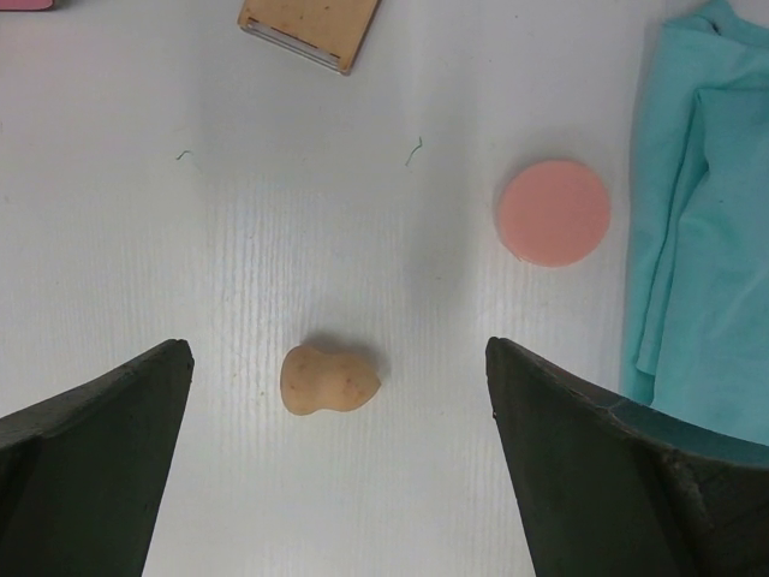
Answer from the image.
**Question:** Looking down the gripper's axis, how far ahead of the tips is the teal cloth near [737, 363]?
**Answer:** 5.4cm.

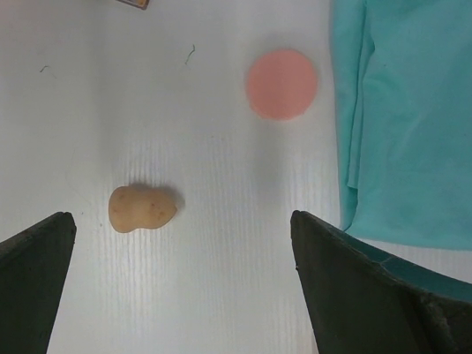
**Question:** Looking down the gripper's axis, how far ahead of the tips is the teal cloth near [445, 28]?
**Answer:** 16.8cm.

